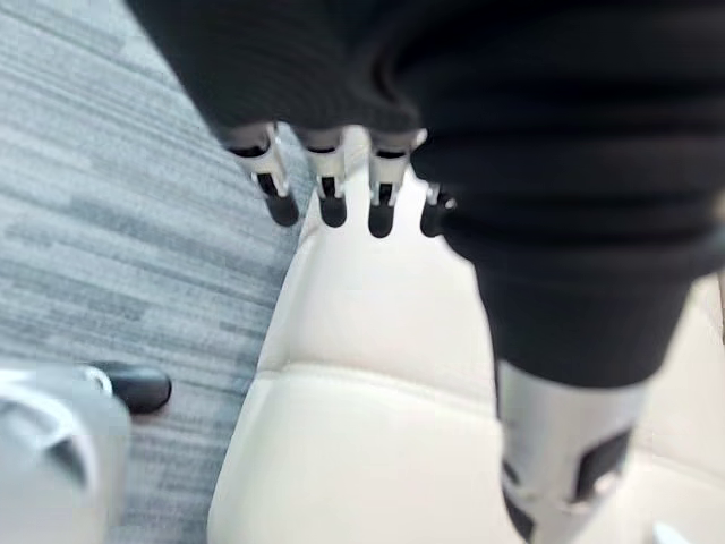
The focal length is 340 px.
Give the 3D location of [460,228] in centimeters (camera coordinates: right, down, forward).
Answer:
(1.6, -1.0, 6.2)

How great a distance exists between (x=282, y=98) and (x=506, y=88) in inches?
1.73

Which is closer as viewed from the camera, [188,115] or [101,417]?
[101,417]

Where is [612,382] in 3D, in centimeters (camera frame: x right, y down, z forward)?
(4.3, 1.8, 6.1)

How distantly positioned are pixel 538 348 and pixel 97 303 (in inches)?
23.19

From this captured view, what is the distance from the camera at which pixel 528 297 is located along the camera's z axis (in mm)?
58

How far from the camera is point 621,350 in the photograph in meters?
0.058

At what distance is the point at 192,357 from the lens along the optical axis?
1.682 feet

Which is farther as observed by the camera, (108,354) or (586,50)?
(108,354)

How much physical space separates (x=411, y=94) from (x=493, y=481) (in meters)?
0.214

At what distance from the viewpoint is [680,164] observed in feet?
0.151

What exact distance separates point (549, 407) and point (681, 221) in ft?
0.127

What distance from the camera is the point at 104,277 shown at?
490mm

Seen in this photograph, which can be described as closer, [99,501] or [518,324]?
[518,324]

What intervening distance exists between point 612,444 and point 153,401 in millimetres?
554

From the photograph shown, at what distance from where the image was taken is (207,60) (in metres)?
0.061

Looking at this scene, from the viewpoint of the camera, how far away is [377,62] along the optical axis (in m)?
0.054

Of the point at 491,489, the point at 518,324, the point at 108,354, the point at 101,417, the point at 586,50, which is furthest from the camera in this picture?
the point at 108,354

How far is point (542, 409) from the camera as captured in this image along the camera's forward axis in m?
0.067

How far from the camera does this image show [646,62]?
0.041m

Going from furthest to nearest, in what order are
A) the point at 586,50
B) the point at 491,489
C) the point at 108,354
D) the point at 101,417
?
the point at 108,354, the point at 101,417, the point at 491,489, the point at 586,50

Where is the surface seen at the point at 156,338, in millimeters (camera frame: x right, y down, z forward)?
(-313, 81, 500)

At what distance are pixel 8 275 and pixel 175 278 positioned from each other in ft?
0.636
